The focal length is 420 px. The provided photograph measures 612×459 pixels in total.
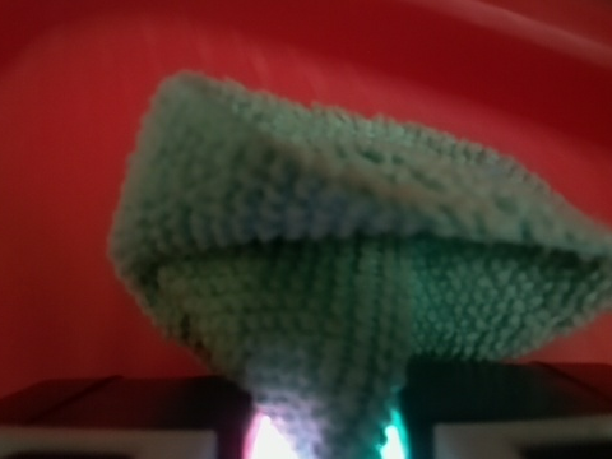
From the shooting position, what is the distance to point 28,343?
0.09m

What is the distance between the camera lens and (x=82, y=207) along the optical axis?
99 millimetres

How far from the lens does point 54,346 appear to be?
0.310ft

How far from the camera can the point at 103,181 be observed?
10.0 cm

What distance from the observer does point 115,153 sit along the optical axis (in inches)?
3.95
